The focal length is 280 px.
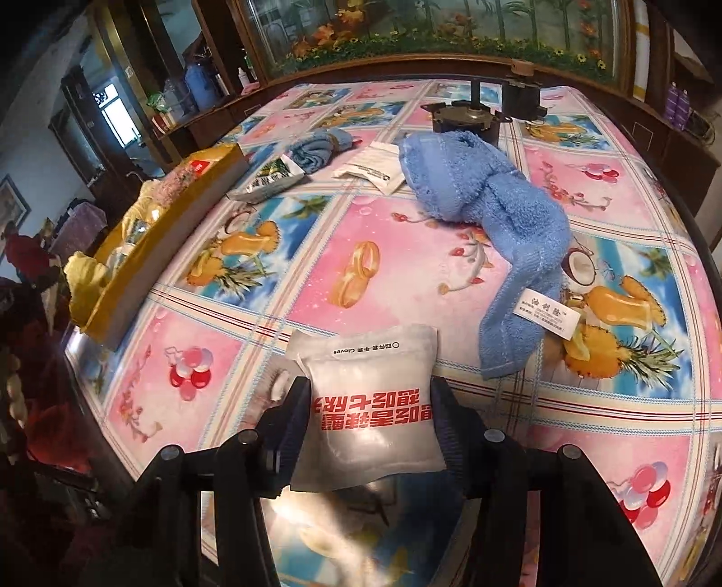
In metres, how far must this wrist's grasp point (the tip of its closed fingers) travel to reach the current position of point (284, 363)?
0.056

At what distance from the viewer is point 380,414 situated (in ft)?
0.371

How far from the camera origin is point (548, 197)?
13.3 centimetres

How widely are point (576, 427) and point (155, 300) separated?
0.345m

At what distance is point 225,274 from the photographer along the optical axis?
209 mm

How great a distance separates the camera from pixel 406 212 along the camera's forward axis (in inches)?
7.95

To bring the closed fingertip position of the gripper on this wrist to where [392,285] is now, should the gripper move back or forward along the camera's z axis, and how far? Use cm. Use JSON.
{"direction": "forward", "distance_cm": 4.0}

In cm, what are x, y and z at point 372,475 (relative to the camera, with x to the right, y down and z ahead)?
(0.2, 7.2, 10.6)

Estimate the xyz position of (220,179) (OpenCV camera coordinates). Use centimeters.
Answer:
(-17.9, -15.9, 27.5)

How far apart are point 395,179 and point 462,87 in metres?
0.395

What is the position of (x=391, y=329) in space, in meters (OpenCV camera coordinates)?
(0.012, 0.010, 0.141)

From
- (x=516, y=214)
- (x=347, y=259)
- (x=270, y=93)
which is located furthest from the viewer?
(x=270, y=93)

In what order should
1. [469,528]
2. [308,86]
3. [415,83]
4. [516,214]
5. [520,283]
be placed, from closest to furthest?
[469,528], [520,283], [516,214], [415,83], [308,86]

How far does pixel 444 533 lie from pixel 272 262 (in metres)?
0.206

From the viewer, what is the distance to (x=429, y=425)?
0.110 m

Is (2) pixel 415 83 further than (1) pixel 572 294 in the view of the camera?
Yes

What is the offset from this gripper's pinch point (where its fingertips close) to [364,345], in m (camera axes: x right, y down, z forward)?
(-0.003, -0.019, 0.007)

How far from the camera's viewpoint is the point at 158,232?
8.49 inches

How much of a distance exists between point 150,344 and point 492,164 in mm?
301

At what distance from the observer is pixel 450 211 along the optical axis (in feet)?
0.539

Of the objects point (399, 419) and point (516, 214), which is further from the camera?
point (516, 214)

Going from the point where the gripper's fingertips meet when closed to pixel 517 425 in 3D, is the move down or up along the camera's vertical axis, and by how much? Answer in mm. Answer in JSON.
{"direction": "down", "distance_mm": 19}

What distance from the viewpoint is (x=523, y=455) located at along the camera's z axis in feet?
0.204

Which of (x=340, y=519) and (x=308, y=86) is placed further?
(x=308, y=86)

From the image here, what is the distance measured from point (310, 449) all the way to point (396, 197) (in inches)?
7.54

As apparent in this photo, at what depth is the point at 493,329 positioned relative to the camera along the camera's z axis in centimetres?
13.3

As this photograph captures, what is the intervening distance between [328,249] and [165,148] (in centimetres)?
238.1
